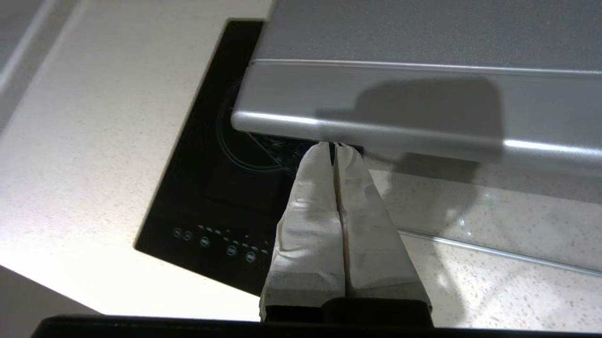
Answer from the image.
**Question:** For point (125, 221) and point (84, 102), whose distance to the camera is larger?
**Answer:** point (84, 102)

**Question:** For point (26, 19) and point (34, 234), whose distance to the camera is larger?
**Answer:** point (26, 19)

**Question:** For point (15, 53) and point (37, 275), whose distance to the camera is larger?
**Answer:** point (15, 53)

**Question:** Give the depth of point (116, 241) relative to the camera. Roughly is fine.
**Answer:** 48 centimeters

